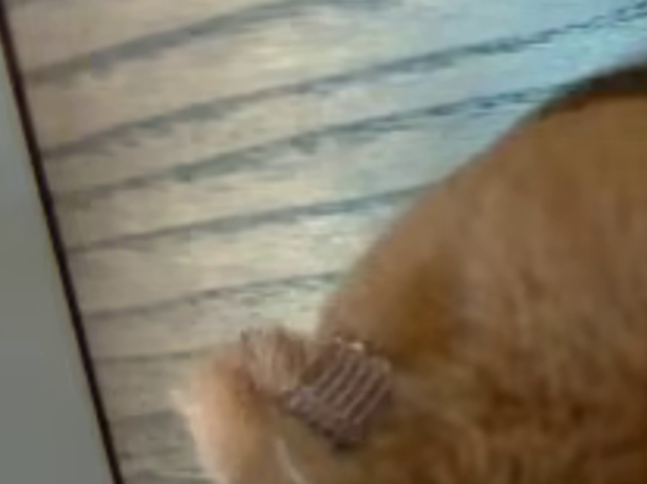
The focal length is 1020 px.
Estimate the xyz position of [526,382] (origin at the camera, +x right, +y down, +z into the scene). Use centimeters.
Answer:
(1.6, 1.1, 7.9)

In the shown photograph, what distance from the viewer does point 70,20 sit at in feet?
0.465

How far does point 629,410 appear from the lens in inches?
2.98

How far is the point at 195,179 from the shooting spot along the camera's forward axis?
141 mm

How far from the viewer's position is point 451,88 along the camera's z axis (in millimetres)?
123

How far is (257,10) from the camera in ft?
0.429

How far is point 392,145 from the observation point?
0.128m

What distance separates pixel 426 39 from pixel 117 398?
0.071 m

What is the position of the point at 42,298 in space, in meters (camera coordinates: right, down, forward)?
(-0.036, 0.008, 0.150)

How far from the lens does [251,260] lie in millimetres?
141

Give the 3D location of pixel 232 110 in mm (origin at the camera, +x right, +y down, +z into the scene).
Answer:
(-11, -17, 136)

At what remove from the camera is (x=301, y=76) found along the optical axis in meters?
0.131

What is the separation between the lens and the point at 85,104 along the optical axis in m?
0.145
